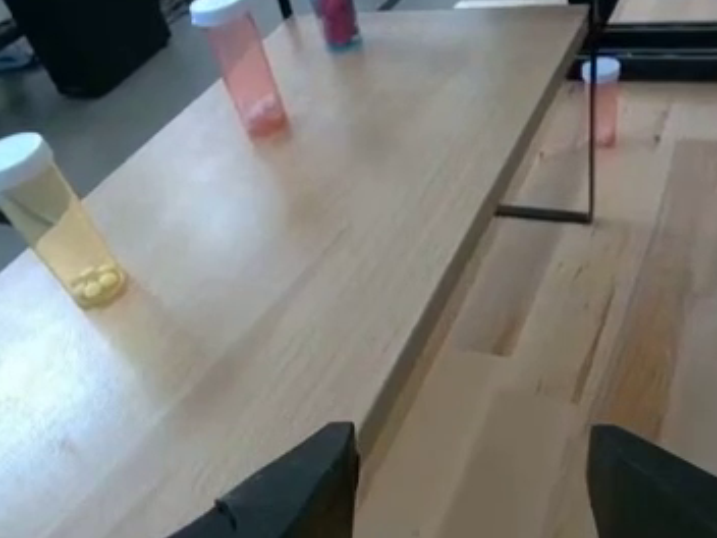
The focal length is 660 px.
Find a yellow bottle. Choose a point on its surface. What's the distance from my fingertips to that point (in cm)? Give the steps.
Where the fingertips would meet: at (485, 457), depth ≈ 11.0 cm
Yellow bottle: at (15, 172), depth ≈ 21.4 cm
Forward = object depth - fingertip depth = 21.4 - 11.0 = 10.4 cm
Right of the fingertips ≈ -14.4 cm
Down from the fingertips ≈ -7.5 cm
Total distance = sqrt(forward^2 + right^2 + down^2) = sqrt(10.4^2 + (-14.4)^2 + (-7.5)^2) = 19.3 cm
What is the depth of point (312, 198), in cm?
27.7
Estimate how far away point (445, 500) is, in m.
0.337
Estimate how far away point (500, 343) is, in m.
0.400
